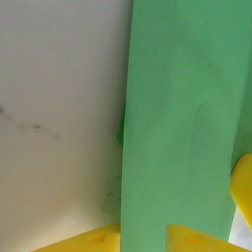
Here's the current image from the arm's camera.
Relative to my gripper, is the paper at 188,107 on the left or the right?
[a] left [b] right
b
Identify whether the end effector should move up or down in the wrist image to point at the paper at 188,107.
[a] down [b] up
b
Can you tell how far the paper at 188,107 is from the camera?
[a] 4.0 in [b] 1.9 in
a
